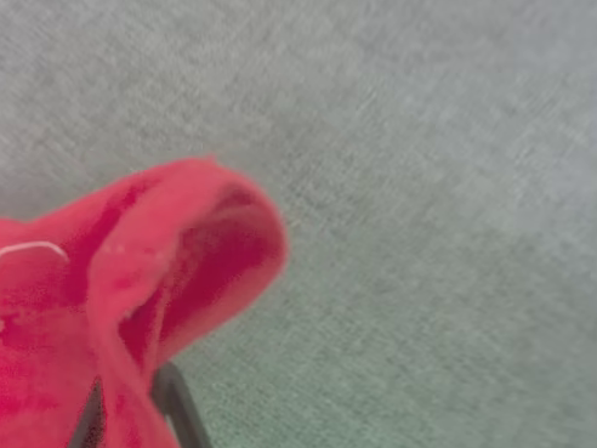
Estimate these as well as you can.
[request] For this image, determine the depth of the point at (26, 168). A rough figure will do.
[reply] 13 centimeters
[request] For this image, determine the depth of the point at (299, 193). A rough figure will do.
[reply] 15 centimeters
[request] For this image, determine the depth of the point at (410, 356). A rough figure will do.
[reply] 15 centimeters
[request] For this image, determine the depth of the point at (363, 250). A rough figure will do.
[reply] 15 centimeters
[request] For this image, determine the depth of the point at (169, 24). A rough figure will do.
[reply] 15 centimeters
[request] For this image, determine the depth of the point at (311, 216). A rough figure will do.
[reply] 15 centimeters
